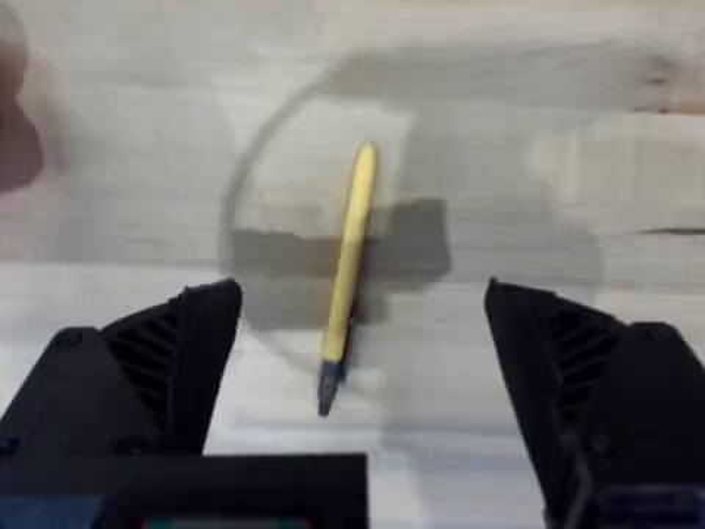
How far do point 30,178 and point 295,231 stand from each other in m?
0.14

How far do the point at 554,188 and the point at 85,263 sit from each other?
248mm

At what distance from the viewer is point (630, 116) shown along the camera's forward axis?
265 millimetres

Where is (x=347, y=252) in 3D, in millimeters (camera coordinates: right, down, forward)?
(-3, -6, 274)

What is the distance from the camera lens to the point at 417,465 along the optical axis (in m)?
0.32

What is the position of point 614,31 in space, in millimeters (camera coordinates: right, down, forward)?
(126, -112, 255)

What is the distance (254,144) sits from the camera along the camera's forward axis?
0.887ft

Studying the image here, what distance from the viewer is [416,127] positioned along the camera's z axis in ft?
0.88

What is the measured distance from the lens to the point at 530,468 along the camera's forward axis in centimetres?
31.4

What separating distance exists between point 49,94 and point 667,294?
335 millimetres

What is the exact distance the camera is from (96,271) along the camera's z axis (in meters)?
0.29

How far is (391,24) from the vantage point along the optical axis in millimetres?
255

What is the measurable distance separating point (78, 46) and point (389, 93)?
0.15 metres

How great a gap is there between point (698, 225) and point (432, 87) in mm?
157

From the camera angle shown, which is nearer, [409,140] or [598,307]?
[409,140]

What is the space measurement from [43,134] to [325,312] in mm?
169

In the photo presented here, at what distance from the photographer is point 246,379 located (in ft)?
0.99

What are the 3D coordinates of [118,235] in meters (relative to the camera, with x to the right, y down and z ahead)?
(-0.122, -0.015, 0.282)

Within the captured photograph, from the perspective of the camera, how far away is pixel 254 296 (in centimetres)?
29.0

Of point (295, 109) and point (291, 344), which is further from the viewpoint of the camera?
point (291, 344)
